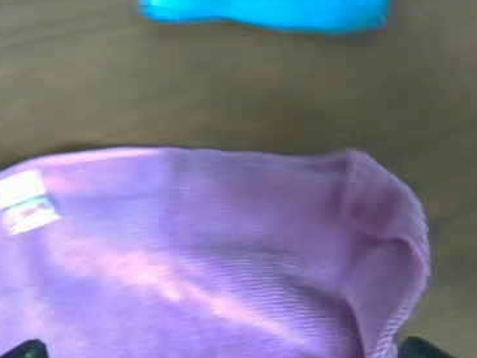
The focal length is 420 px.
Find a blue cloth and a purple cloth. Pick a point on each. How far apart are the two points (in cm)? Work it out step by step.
Blue cloth: pixel (294, 8), depth ≈ 24.3 cm
Purple cloth: pixel (213, 289), depth ≈ 21.6 cm
Offset across the image ≈ 16.4 cm
Depth offset = 24.3 − 21.6 = 2.7 cm
Total distance = √(offset across the image² + depth offset²) = √(16.4² + 2.7²) = 16.6 cm
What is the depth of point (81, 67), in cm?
25.7
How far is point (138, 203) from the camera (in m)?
0.226
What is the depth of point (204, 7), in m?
0.241
